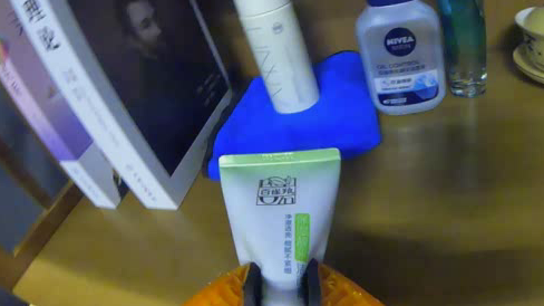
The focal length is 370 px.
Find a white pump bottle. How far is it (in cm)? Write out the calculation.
Pixel: (271, 25)
Opposite edges: (242, 28), (294, 9)
Apparent span = sqrt((294 - 242)^2 + (28 - 9)^2) = 55 px
Real span: about 4.3 cm
Distance = focal length * real span / apparent span = 370 * 4.3 / 55 = 28.9 cm
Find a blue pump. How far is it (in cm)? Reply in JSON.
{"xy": [398, 47], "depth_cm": 24.5}
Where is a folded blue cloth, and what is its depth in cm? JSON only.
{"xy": [338, 124], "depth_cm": 26.0}
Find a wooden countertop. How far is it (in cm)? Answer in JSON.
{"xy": [516, 208], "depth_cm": 17.8}
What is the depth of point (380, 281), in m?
0.170
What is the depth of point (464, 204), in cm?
19.5
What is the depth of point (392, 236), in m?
0.193
